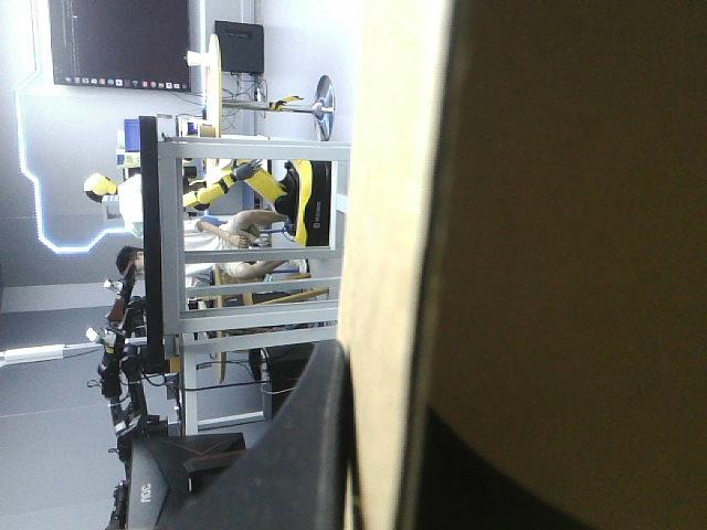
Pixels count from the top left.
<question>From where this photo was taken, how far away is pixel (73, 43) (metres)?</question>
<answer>4.11m</answer>
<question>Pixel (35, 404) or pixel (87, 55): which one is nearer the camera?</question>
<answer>Pixel (35, 404)</answer>
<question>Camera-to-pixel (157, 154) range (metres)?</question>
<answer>1.13m</answer>
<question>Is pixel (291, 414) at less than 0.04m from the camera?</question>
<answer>No</answer>
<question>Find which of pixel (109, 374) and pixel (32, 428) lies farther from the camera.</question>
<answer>Pixel (32, 428)</answer>
